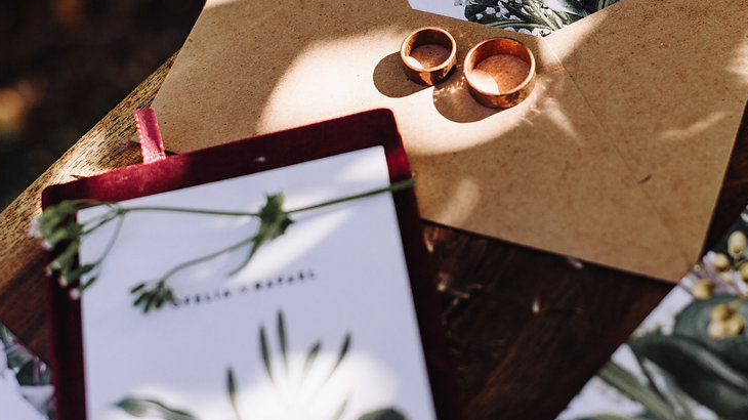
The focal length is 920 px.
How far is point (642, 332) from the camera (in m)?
0.240
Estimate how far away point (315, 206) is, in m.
0.254
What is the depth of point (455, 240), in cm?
25.5
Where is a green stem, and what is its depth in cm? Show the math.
Location: (255, 214)
Endpoints: (123, 212), (414, 182)
Apparent size = sqrt((414 - 123)^2 + (212 - 182)^2) = 293 px
True size ≈ 8.0 cm
Distance = focal length * true size / apparent size = 920 * 8.0 / 293 = 25.1 cm
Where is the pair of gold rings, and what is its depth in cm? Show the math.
Location: (480, 67)
Endpoints: (401, 49), (534, 80)
Apparent size = sqrt((534 - 401)^2 + (80 - 49)^2) = 137 px
True size ≈ 4.0 cm
Distance = focal length * true size / apparent size = 920 * 4.0 / 137 = 26.9 cm
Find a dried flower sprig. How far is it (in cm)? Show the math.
Location: (158, 289)
Endpoints: (44, 248), (412, 184)
Apparent size = sqrt((412 - 44)^2 + (248 - 184)^2) = 374 px
True size ≈ 10.2 cm
Distance = focal length * true size / apparent size = 920 * 10.2 / 374 = 25.1 cm
